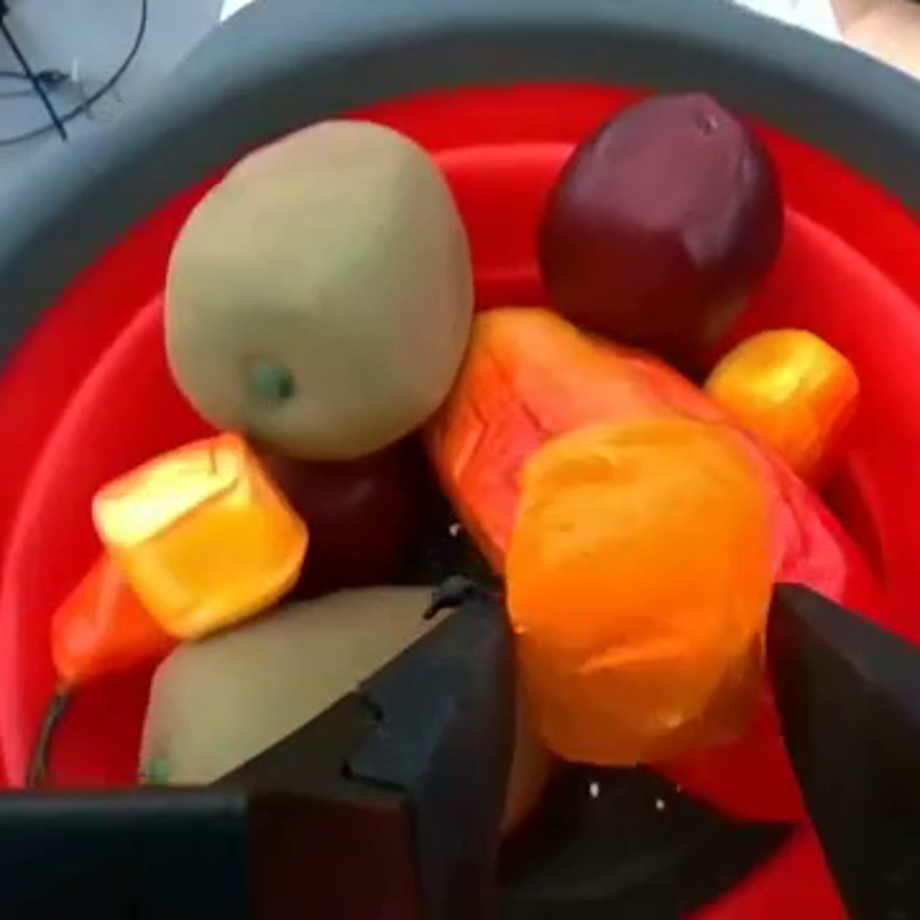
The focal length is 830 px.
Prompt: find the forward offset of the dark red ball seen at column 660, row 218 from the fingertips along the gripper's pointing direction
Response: Around 4.9 cm.

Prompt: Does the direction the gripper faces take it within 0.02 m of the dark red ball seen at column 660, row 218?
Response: No.

